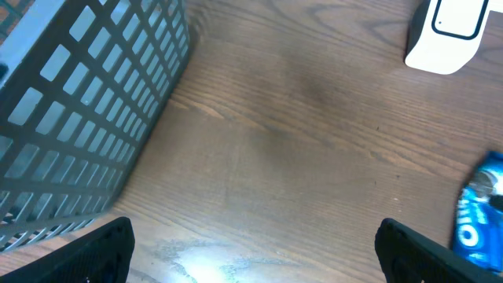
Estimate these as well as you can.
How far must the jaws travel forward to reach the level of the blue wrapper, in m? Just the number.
0.190
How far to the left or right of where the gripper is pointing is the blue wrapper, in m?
right: 0.319
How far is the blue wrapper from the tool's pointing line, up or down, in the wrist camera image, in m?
down: 0.215
